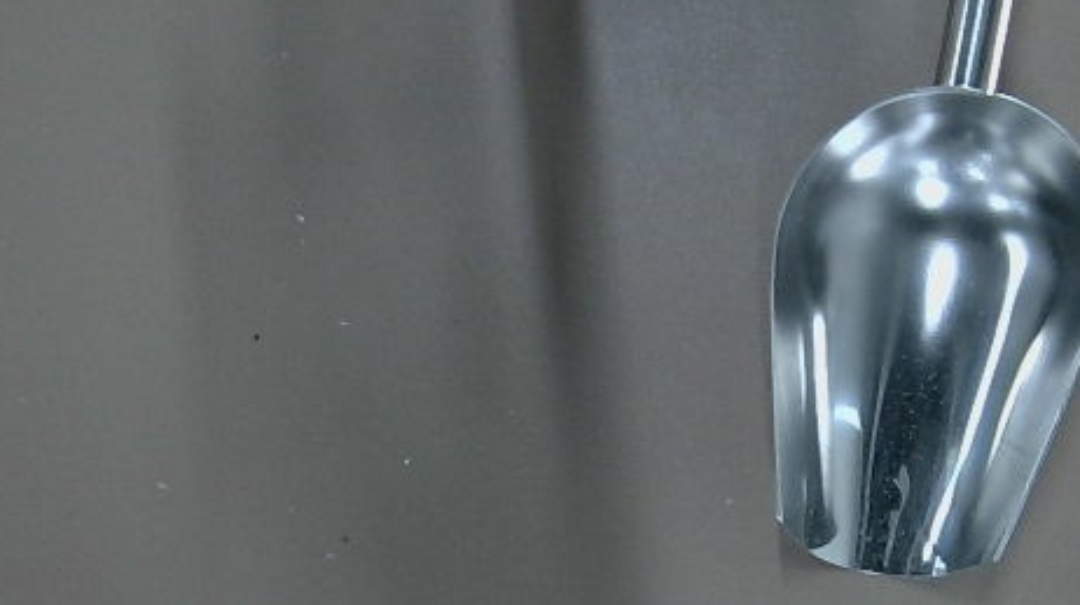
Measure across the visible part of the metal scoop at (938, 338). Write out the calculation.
Real span ≈ 17.2 cm
Edge pixels: (928, 575), (953, 4)
Span in pixels = sqrt((953 - 928)^2 + (575 - 4)^2) = 572 px
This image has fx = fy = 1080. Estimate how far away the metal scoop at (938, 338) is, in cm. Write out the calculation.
Depth = focal length * real span / span in pixels = 1080 * 17.2 / 572 = 32.5 cm
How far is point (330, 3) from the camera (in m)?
0.374
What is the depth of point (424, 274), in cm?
36.8
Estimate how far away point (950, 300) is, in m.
0.325
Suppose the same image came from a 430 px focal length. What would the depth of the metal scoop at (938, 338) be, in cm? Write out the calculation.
Depth = focal length * real span / span in pixels = 430 * 17.2 / 572 = 12.9 cm
